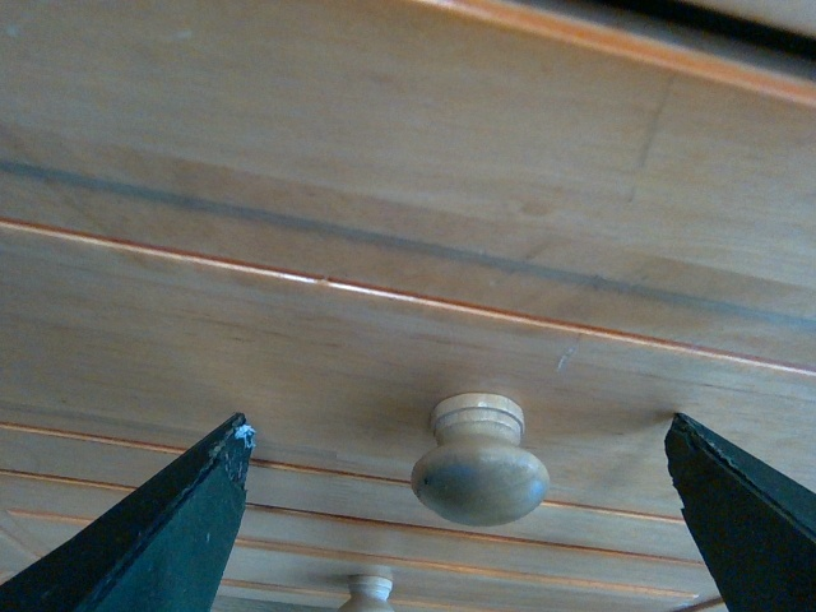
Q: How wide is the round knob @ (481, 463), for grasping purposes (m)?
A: Just about 0.021m.
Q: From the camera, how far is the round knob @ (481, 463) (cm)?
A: The camera is 8.6cm from the round knob @ (481, 463).
